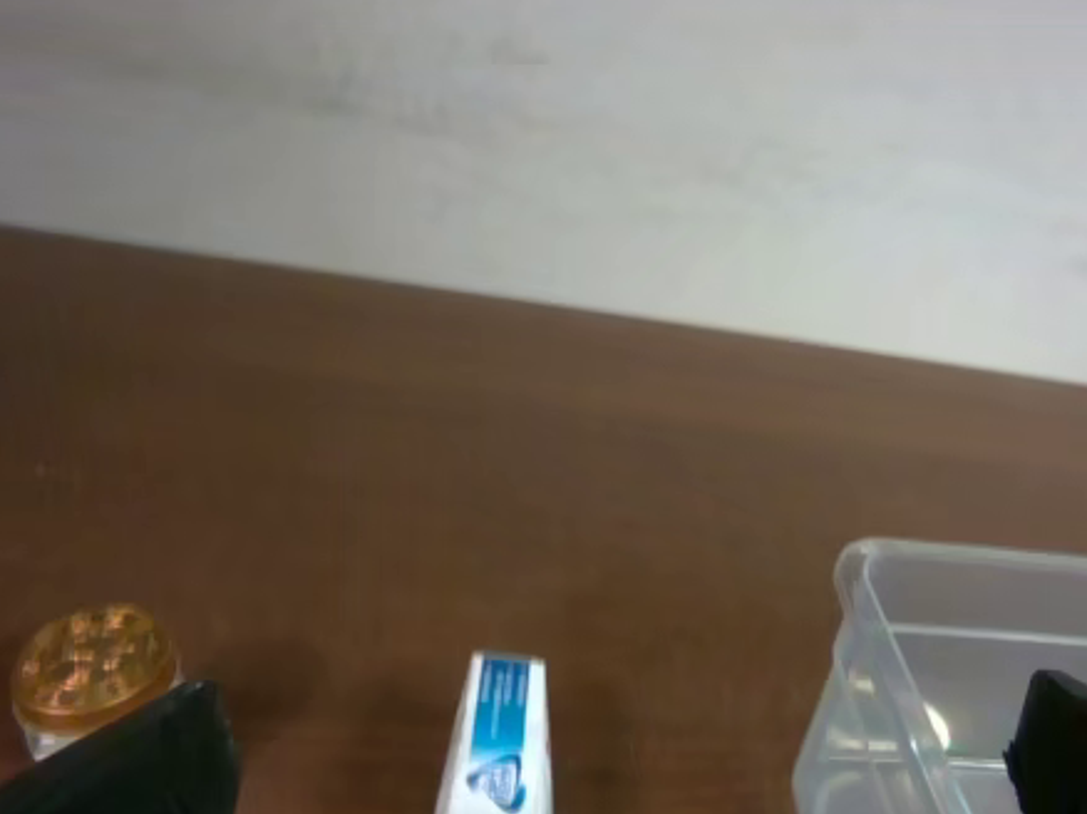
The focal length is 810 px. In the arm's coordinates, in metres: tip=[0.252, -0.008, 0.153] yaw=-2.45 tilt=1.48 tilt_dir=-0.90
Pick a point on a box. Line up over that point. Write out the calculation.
Box: pixel (497, 768)
Going straight down, the gripper lands: below the image
Offset right in the image ~ -0.014 m
Offset up in the image ~ 0.077 m
Image right, in the arm's axes = (cos(yaw), sin(yaw)) = (cos(-2.45), sin(-2.45)) = (-0.770, -0.638)
Image up, in the arm's axes = (-sin(yaw), cos(yaw)) = (0.638, -0.770)
Move = offset right * image right + offset up * image up = -0.014 * (-0.770, -0.638) + 0.077 * (0.638, -0.770) = (0.060, -0.050) m
Goal = tip + move = (0.252, -0.008) + (0.060, -0.050) = (0.312, -0.058) m
Length of the move = sqrt(0.060**2 + (-0.050)**2) = 0.078 m
Lined up before moving (within 0.02 m)? 0.078 >= 0.02, so no
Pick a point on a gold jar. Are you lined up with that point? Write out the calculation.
Gold jar: pixel (93, 666)
Going straight down, the gripper lands: below the image
Offset right in the image ~ -0.129 m
Offset up in the image ~ 0.092 m
Image right, in the arm's axes = (cos(yaw), sin(yaw)) = (cos(-2.45), sin(-2.45)) = (-0.770, -0.638)
Image up, in the arm's axes = (-sin(yaw), cos(yaw)) = (0.638, -0.770)
Move = offset right * image right + offset up * image up = -0.129 * (-0.770, -0.638) + 0.092 * (0.638, -0.770) = (0.158, 0.011) m
Goal = tip + move = (0.252, -0.008) + (0.158, 0.011) = (0.410, 0.003) m
Length of the move = sqrt(0.158**2 + 0.011**2) = 0.158 m
Lined up (within 0.02 m)? 0.158 >= 0.02, so no
